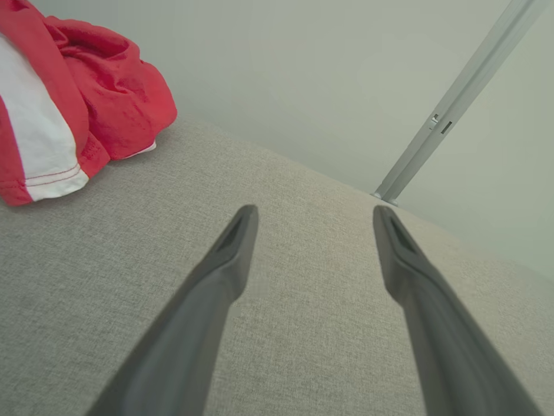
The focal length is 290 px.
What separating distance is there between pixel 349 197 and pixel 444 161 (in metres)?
0.462

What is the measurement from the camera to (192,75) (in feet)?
2.269

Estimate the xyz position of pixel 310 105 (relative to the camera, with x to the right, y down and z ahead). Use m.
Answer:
(0.082, -0.251, 0.691)

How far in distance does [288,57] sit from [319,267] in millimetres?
531

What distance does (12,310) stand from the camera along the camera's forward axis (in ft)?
0.587

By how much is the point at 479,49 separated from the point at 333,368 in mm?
713

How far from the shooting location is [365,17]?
1.875ft

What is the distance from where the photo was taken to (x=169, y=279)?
227mm

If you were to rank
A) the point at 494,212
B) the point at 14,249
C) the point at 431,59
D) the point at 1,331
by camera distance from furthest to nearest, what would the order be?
the point at 494,212 → the point at 431,59 → the point at 14,249 → the point at 1,331

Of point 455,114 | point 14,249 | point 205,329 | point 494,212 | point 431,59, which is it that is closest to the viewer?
point 205,329

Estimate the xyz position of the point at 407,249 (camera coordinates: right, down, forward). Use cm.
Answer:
(3.9, 1.2, 8.3)

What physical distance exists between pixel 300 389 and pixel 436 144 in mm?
708

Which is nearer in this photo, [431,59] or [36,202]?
[36,202]

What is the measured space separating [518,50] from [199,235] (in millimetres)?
766

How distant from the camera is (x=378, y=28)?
578 mm

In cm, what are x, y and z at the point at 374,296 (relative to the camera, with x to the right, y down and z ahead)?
(10.0, 9.0, 28.8)

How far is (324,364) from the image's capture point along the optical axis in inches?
8.63

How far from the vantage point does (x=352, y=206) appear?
417mm

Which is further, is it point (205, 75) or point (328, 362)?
point (205, 75)

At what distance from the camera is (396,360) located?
24.1cm

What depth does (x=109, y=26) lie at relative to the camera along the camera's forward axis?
646 mm

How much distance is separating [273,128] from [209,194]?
0.470 meters

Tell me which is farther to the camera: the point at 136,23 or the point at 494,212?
the point at 494,212
